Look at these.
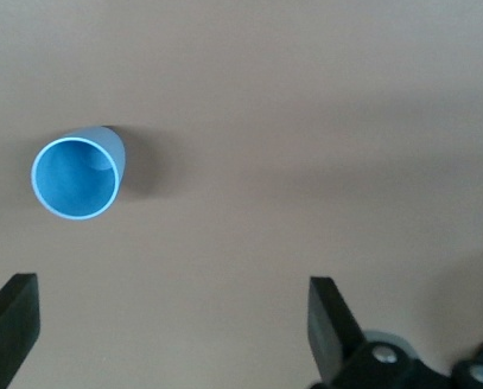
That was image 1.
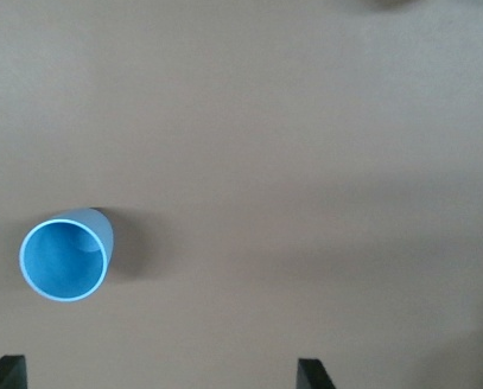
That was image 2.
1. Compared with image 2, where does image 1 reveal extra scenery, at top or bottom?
Bottom
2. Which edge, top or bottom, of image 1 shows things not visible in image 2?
Bottom
